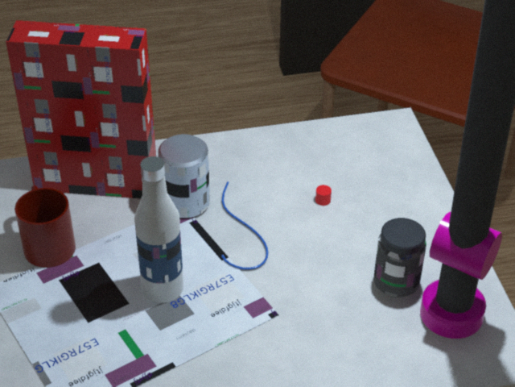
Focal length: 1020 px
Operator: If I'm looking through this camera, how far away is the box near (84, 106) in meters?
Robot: 1.47
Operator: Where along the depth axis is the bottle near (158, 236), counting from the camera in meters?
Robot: 1.34
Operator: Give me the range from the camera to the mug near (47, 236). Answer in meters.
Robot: 1.44
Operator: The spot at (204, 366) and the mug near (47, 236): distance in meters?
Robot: 0.29
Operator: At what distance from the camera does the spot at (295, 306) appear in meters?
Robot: 1.43
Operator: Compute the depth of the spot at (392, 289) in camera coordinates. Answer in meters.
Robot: 1.43
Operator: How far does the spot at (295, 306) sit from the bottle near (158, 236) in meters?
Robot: 0.23
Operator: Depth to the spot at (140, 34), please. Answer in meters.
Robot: 1.42
